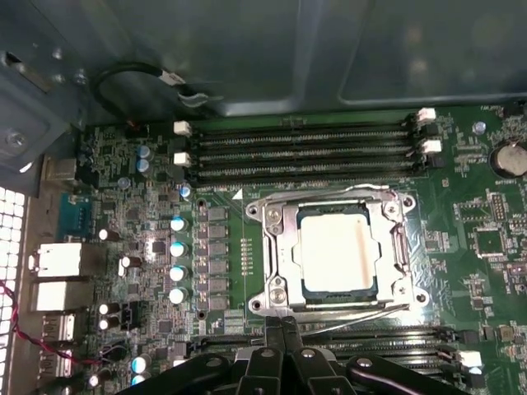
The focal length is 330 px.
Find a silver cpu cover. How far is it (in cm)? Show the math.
Position in the image: (335, 246)
Opposite edges: (264, 254), (407, 251)
Span in the image = √((407 - 264)² + (254 - 251)²) = 143 px
Physical span ≈ 8.2 cm
Distance = focal length · physical span / span in the image = 330 · 8.2 / 143 = 18.9 cm
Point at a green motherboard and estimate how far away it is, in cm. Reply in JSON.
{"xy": [467, 222], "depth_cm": 19.4}
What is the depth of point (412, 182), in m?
0.201
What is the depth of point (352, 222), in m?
0.188
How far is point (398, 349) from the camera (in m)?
0.177
